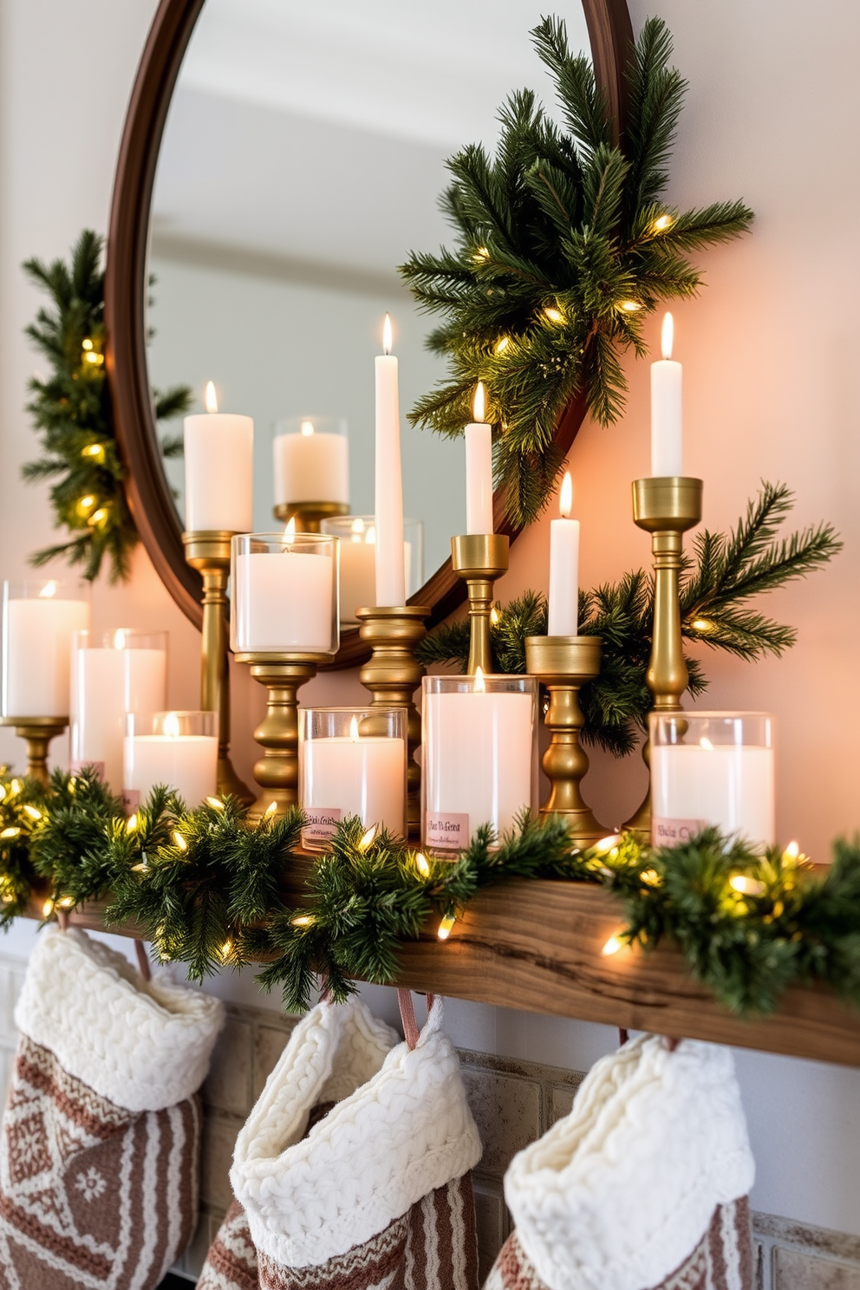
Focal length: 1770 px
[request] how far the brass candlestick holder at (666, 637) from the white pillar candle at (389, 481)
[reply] About 0.30 m.
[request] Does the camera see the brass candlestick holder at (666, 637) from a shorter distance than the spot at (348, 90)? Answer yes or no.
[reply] Yes.
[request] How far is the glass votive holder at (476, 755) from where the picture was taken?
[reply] About 1.42 m.
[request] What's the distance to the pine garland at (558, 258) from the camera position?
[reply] About 1.55 m.
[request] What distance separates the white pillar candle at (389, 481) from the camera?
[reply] About 1.56 m.
